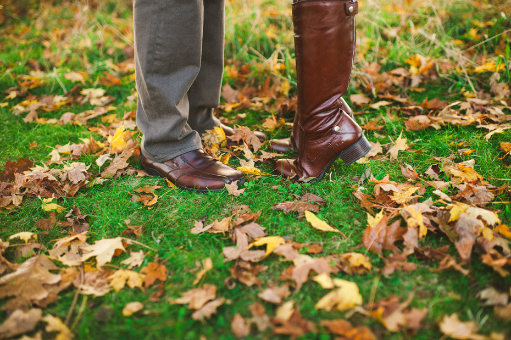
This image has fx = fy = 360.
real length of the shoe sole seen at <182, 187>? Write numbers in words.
Two hundred ninety millimetres.

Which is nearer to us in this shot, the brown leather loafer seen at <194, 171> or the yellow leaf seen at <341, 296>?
The yellow leaf.

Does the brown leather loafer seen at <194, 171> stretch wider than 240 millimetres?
No.

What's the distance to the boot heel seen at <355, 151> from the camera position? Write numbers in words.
Nine hundred thirty-five millimetres.

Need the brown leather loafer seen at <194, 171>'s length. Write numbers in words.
Two hundred seventy-nine millimetres.

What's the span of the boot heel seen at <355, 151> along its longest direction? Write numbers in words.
Eighty-three millimetres.

